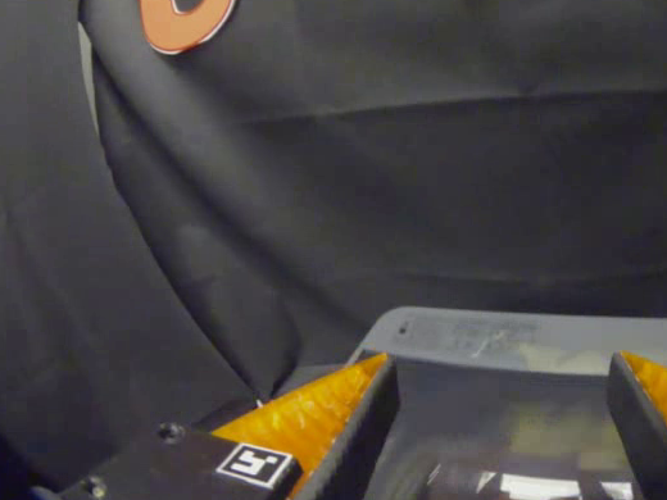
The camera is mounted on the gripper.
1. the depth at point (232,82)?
64.2 cm
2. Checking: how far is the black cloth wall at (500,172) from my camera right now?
52.5 cm
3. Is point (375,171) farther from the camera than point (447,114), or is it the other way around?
point (375,171)
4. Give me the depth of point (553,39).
37.5 cm
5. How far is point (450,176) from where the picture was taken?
56.5 cm
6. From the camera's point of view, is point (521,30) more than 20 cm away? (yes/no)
yes
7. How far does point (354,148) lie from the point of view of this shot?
61.1 cm
